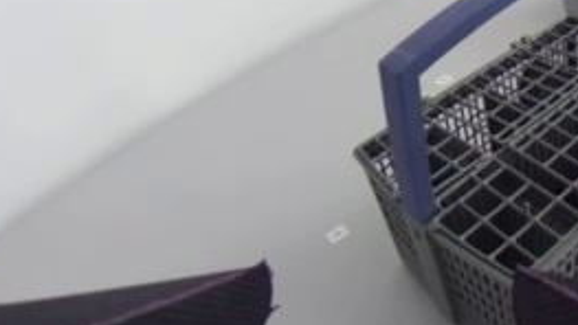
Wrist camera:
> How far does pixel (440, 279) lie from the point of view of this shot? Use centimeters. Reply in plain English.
From the lens, pixel (440, 279) is about 28.2 centimetres away.
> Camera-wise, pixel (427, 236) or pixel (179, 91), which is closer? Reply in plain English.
Between pixel (179, 91) and pixel (427, 236), the nearer to the camera turns out to be pixel (427, 236).
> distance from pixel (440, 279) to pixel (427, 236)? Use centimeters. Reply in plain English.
Measured in 3D, the distance from pixel (440, 279) to pixel (427, 236) is 4.4 centimetres.
